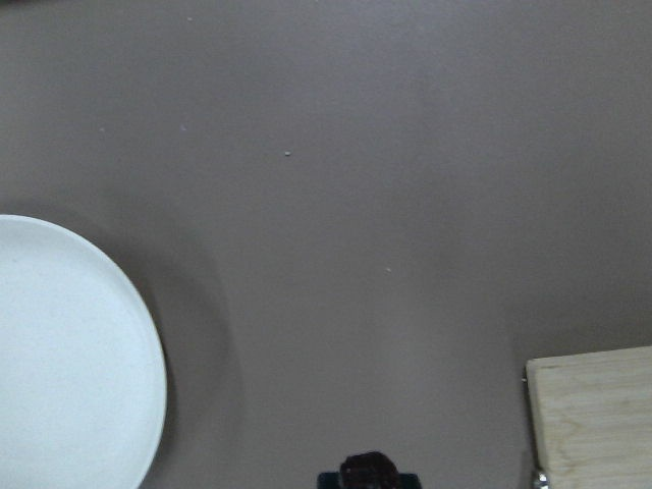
The picture puts the spot at pixel (189,277) at a depth of 292 millimeters.
The straight-line distance between the spot at pixel (629,56) and the spot at pixel (405,36) is 127 millimeters.
The picture puts the spot at pixel (589,35) at a depth of 270 millimeters.
The range from the camera to the spot at pixel (514,146) is 274 millimeters.
The spot at pixel (189,277) and the spot at pixel (204,202) sit about 47 millimeters from each other.
In this image, the depth of the spot at pixel (629,56) is roughly 268 millimeters.
The camera is separated from the spot at pixel (405,36) by 281 millimeters.
The spot at pixel (589,35) lies at a distance from the spot at pixel (514,146) of about 76 millimeters.
